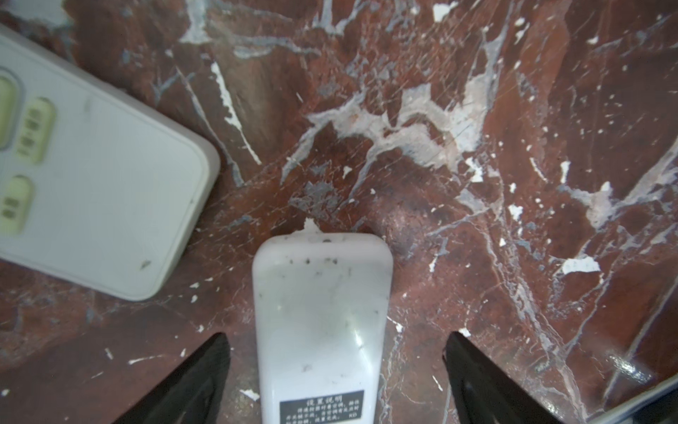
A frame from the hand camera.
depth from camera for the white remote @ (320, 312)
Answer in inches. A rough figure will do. 4 in.
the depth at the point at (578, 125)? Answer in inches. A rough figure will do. 4 in.
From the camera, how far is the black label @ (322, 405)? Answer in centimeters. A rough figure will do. 11 cm.
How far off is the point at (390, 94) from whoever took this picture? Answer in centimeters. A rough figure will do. 9 cm.
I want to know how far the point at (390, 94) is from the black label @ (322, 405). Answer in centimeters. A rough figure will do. 12 cm.
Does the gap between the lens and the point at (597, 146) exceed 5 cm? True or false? True.
